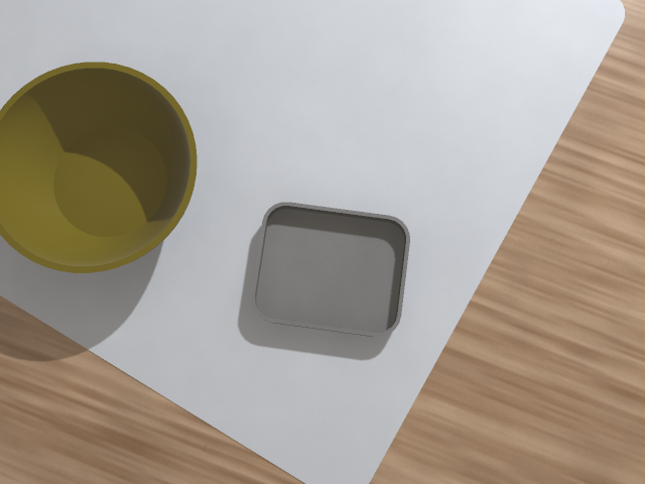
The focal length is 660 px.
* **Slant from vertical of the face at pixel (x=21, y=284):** 90 deg
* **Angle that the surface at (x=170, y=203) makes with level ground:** 53 deg
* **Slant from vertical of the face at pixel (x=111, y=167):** 90 deg
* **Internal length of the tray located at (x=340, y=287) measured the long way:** 2.9 inches
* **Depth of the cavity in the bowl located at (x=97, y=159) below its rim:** 1.3 inches
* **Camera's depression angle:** 81 deg
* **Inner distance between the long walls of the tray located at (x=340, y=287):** 2.3 inches
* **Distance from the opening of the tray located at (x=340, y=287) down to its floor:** 0.3 inches
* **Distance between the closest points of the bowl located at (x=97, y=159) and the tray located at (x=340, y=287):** 1.5 inches
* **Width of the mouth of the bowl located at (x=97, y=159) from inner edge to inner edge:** 3.9 inches
